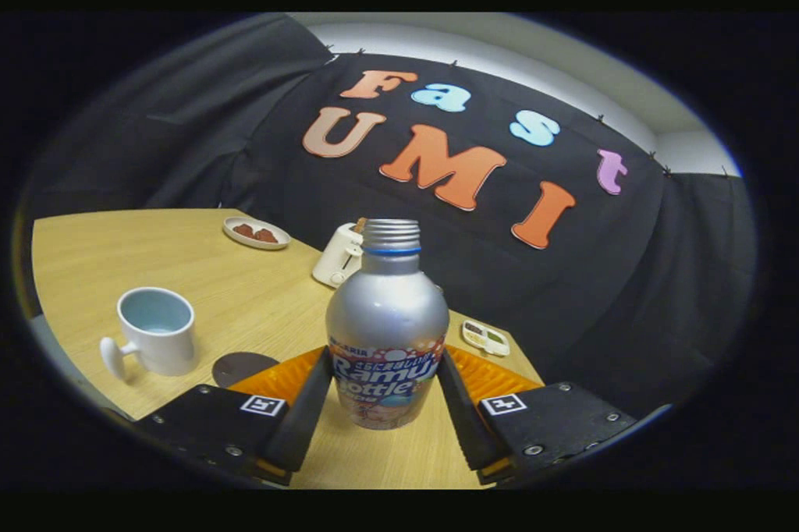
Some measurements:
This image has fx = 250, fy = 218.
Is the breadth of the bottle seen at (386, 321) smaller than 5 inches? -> yep
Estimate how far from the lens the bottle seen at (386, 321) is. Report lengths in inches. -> ~4.2 inches
